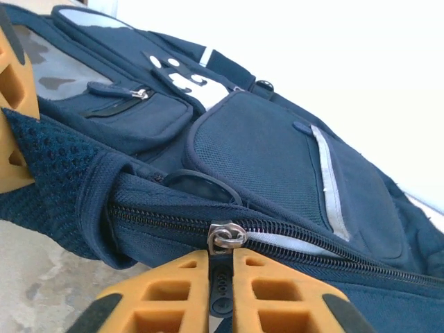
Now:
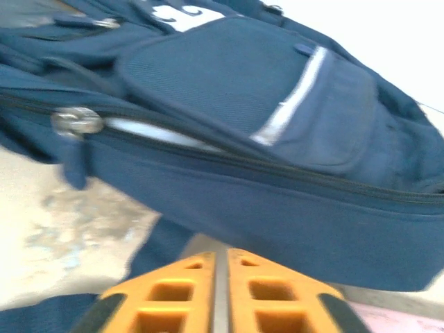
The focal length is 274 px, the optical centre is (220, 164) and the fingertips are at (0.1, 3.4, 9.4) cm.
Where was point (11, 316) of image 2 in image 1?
out of view
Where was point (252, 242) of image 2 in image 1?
out of view
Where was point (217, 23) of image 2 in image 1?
[231, 98]
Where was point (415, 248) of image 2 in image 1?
out of view
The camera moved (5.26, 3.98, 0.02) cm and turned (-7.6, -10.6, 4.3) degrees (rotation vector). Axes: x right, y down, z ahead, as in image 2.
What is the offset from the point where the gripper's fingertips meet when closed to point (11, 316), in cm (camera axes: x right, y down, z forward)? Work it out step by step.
Match in image 1: out of view, so can't triangulate
Depth ~ 16.3 cm
Right of the camera = (x - centre x) * depth / focal length = (11 - 220) * 16.3 / 274 = -12.4 cm
Down from the camera = (y - centre y) * depth / focal length = (316 - 164) * 16.3 / 274 = 9.0 cm
Offset = (right, down, depth) - fingertips = (-12.4, 9.0, 16.3) - (0.1, 3.4, 9.4) = (-12.5, 5.6, 6.9) cm
Would the fingertips close on that exact spot? no
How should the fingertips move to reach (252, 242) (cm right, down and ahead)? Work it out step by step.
Match in image 1: out of view, so can't triangulate
Depth ~ 12.4 cm
Right of the camera = (x - centre x) * depth / focal length = (252 - 220) * 12.4 / 274 = 1.4 cm
Down from the camera = (y - centre y) * depth / focal length = (242 - 164) * 12.4 / 274 = 3.5 cm
Offset = (right, down, depth) - fingertips = (1.4, 3.5, 12.4) - (0.1, 3.4, 9.4) = (1.3, 0.1, 3.0) cm
Would the fingertips close on that exact spot? no
